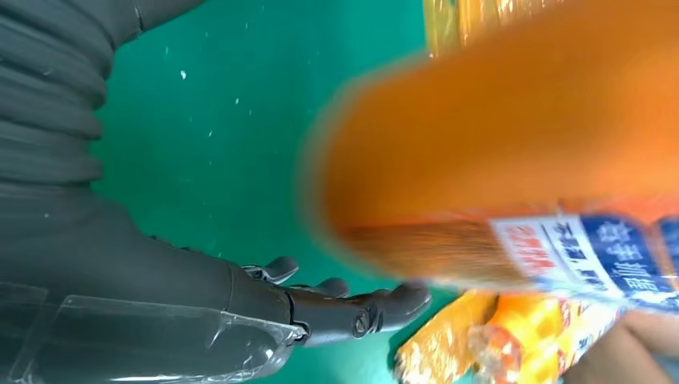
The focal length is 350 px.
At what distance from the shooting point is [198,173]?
20.2 centimetres

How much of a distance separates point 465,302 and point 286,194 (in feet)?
0.842

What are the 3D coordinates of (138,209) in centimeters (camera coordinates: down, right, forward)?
(0.7, -11.2, 19.2)

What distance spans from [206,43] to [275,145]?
0.069m

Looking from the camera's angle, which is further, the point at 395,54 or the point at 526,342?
the point at 526,342

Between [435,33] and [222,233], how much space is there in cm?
21.0

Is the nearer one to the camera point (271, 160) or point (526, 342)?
point (271, 160)

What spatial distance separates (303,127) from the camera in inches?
8.93

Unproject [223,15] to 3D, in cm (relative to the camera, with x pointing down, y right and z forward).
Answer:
(-9.8, -6.2, 18.4)

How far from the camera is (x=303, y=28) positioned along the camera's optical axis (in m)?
0.208

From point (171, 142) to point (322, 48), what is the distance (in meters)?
0.108

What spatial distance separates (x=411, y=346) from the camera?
1.152 feet

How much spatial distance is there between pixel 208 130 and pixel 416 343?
0.959 ft

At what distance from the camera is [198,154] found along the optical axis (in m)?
0.199

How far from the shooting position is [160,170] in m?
0.192

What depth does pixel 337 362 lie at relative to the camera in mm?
312

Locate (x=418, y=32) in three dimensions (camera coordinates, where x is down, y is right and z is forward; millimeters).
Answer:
(-120, 58, 250)

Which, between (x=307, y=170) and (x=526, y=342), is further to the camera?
(x=526, y=342)

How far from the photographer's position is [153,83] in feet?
0.582

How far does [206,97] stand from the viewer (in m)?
0.192

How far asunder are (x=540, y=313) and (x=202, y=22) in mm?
399
